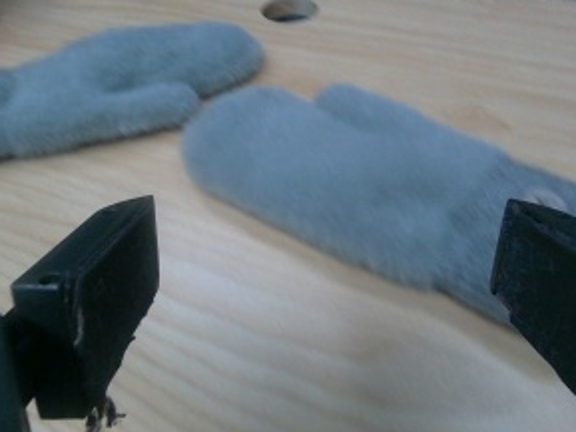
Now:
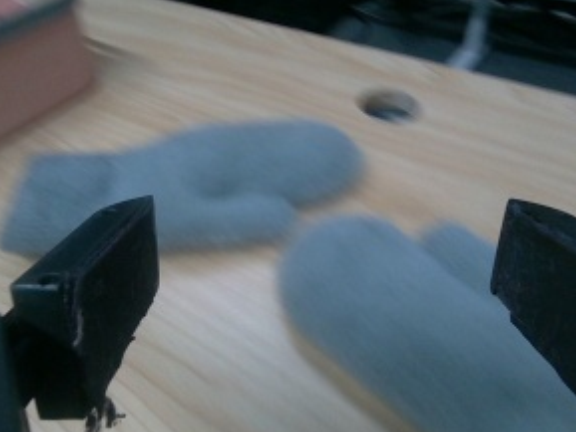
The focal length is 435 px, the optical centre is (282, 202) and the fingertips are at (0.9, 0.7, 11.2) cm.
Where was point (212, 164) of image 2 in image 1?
[113, 61]
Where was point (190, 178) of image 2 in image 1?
[91, 75]
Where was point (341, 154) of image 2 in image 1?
[240, 45]
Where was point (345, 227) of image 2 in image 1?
[245, 97]
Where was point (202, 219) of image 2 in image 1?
[106, 111]
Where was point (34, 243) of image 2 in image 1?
out of view
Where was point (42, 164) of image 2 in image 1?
out of view
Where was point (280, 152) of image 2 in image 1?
[179, 47]
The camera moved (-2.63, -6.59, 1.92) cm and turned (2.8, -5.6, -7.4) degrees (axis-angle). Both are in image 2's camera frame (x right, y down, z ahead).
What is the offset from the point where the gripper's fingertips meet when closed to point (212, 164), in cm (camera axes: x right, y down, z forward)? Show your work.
Same point in image 1: (113, 61)
Lens distortion: small
With the camera's turn undone = (113, 61) rotated by (-2.8, 5.6, 7.4) degrees = (179, 71)
Disparity in y = 71 - 164 = -93 px
Pixels from centre = 71 - 202 = -131 px
Depth = (focal length * move down - pixels from centre * move ahead) / disparity = (435 * (-6.59) - (-131) * 1.92) / (-93) = (-2866.65 - (-251.52)) / (-93) = -2615.13 / (-93) = 28.1 cm
Right of the camera = (x - centre x) * depth / focal length = (212 - 282) * 28.1 / 435 = -4.5 cm
Down from the camera = (y - centre y) * depth / focal length = (164 - 202) * 28.1 / 435 = -2.5 cm
From the fingertips = (right, down, depth) - fingertips = (-4.5, -2.5, 28.1) - (0.9, 0.7, 11.2) = (-5.4, -3.2, 16.9) cm
Between the fingers? no
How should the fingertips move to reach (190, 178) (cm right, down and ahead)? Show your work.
Same point in image 1: (91, 75)
Lens distortion: small
With the camera's turn undone = (91, 75) rotated by (-2.8, 5.6, 7.4) degrees = (157, 82)
Disparity in y = 82 - 178 = -96 px
Pixels from centre = 82 - 202 = -120 px
Depth = (focal length * move down - pixels from centre * move ahead) / disparity = (435 * (-6.59) - (-120) * 1.92) / (-96) = (-2866.65 - (-230.4)) / (-96) = -2636.25 / (-96) = 27.5 cm
Right of the camera = (x - centre x) * depth / focal length = (190 - 282) * 27.5 / 435 = -5.8 cm
Down from the camera = (y - centre y) * depth / focal length = (178 - 202) * 27.5 / 435 = -1.5 cm
From the fingertips = (right, down, depth) - fingertips = (-5.8, -1.5, 27.5) - (0.9, 0.7, 11.2) = (-6.7, -2.2, 16.3) cm
Between the fingers? no
